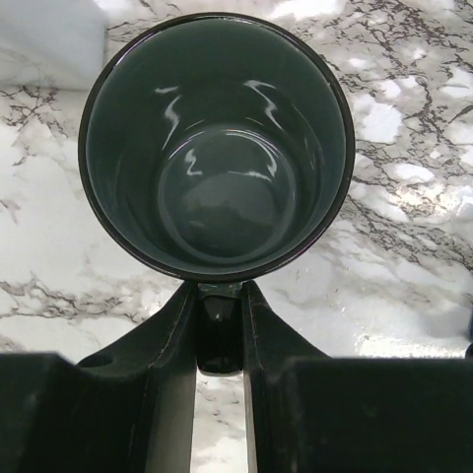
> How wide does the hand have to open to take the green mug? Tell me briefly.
roughly 90 millimetres
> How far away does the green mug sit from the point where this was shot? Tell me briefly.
163 millimetres from the camera.
